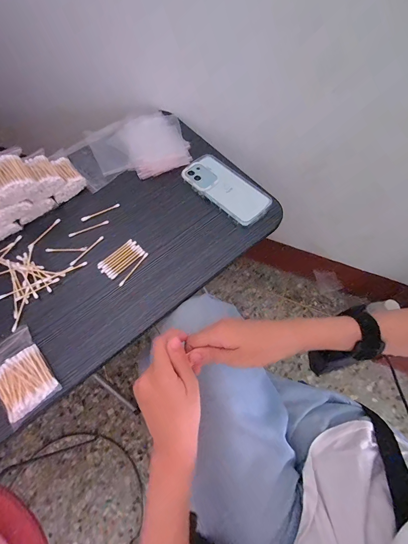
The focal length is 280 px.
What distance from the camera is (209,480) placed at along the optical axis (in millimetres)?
368

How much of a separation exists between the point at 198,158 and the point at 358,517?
571mm

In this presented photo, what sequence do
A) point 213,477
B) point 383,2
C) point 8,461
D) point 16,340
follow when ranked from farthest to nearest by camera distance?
point 8,461
point 16,340
point 213,477
point 383,2

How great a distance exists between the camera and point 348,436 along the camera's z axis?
393mm

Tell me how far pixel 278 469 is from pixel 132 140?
0.582 m

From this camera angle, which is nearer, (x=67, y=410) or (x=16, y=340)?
(x=16, y=340)

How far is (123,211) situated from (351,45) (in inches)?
15.67

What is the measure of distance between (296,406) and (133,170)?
0.487m

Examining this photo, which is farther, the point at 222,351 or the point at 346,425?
the point at 346,425

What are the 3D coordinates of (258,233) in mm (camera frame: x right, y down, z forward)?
(94, -66, 489)

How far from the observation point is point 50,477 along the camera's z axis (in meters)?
0.742

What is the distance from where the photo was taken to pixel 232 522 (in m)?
0.343

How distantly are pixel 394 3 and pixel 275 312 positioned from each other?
0.739 metres

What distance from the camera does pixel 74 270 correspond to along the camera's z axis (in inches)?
18.10

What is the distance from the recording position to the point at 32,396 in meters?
0.366

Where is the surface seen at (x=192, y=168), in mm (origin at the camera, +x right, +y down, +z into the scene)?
(-22, -192, 530)

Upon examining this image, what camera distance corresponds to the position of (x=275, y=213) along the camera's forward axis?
0.493 m

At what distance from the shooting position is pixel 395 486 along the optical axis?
337 mm

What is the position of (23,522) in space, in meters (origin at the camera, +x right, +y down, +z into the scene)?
(-0.241, 0.334, 0.380)

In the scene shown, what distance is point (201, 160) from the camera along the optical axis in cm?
53.6

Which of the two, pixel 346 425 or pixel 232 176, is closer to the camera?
pixel 346 425

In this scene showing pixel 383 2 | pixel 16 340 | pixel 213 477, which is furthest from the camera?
pixel 16 340

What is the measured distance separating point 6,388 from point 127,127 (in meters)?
0.493
